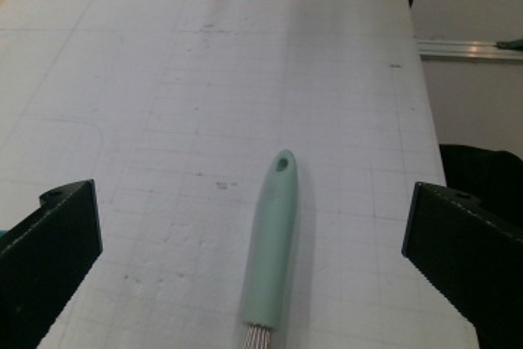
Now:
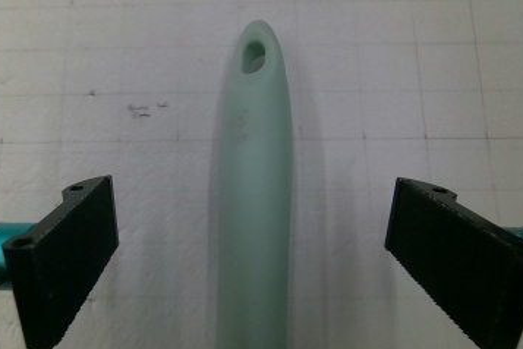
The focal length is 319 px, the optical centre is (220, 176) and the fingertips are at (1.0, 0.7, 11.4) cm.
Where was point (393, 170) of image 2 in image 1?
[354, 231]
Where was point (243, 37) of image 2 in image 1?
[278, 156]
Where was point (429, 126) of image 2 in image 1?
[377, 210]
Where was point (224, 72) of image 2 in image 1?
[267, 171]
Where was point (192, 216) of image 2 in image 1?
[241, 240]
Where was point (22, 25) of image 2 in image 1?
[171, 140]
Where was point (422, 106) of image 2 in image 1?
[373, 200]
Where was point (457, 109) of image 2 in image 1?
[394, 203]
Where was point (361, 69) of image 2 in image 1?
[340, 178]
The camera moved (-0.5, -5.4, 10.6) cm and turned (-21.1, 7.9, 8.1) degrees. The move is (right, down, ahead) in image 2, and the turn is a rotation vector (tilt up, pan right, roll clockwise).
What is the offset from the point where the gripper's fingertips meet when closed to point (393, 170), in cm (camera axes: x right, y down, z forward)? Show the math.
In image 1: (354, 231)
Lens distortion: small
Corrected for the turn = (354, 231) rotated by (21.1, -7.9, -8.1) degrees = (304, 97)
Parallax in x = 304 − 393 = -89 px
Pixels from centre = 304 − 220 = 84 px
Depth = (focal length × move right − pixels from centre × move ahead) / parallax = (319 × (-0.5) − 84 × 10.6) / (-89) = (-159.5 − 890.4) / (-89) = -1049.9 / (-89) = 11.8 cm
Right of the camera = (x − centre x) × depth / focal length = (393 − 220) × 11.8 / 319 = 6.4 cm
Down from the camera = (y − centre y) × depth / focal length = (170 − 176) × 11.8 / 319 = -0.2 cm
From the fingertips = (right, down, depth) − fingertips = (6.4, -0.2, 11.8) − (1.0, 0.7, 11.4) = (5.4, -0.9, 0.4) cm
Is that point where the fingertips would close? no
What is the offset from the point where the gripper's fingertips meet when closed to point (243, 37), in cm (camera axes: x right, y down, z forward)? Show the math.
In image 1: (278, 156)
Lens distortion: small, but the point shifts too little to triangulate reliably
Estimated depth ≈ 12.0 cm
Right of the camera = (x − centre x) × depth / focal length = (243 − 220) × 12.0 / 319 = 0.9 cm
Down from the camera = (y − centre y) × depth / focal length = (37 − 176) × 12.0 / 319 = -5.2 cm
From the fingertips = (right, down, depth) − fingertips = (0.9, -5.2, 12.0) − (1.0, 0.7, 11.4) = (-0.1, -5.9, 0.6) cm
Is that point where the fingertips would close? no
